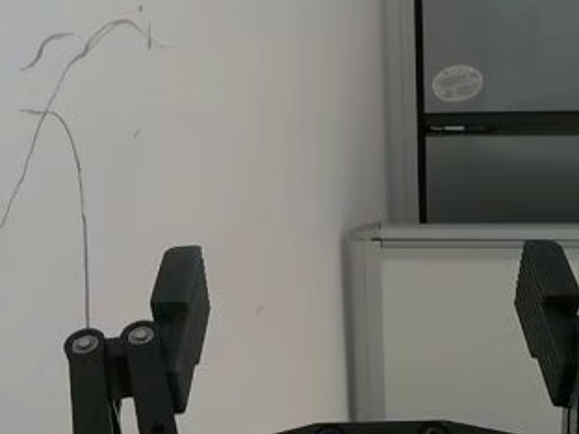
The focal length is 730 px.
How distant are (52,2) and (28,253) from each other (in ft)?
0.356

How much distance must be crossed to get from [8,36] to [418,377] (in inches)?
28.51

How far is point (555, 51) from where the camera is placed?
118.4cm

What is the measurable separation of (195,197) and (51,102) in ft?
0.536

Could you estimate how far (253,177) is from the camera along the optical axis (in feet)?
1.909

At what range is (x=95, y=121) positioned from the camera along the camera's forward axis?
0.362 meters

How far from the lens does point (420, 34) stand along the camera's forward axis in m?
1.229

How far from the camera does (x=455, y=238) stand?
852mm

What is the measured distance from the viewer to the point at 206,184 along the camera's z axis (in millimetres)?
498

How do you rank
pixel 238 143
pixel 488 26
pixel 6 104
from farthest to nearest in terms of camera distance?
pixel 488 26
pixel 238 143
pixel 6 104

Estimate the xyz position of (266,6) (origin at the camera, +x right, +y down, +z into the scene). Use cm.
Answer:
(-1.8, -16.7, 57.9)

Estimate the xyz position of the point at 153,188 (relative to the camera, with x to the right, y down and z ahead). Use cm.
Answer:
(-7.7, -1.7, 42.5)

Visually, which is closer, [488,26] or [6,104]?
[6,104]

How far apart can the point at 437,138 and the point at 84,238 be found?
99.5 cm

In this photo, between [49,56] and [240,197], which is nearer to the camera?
[49,56]

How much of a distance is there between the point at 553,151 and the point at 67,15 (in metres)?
1.056

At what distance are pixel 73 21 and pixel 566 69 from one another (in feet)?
3.392

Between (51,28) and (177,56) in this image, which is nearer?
(51,28)

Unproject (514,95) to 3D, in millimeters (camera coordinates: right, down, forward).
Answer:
(383, -206, 1213)

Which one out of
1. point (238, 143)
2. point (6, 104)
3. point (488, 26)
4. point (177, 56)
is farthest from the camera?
point (488, 26)

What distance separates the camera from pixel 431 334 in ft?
2.925

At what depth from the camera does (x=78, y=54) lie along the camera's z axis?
343mm

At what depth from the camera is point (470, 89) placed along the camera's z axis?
1.225 metres
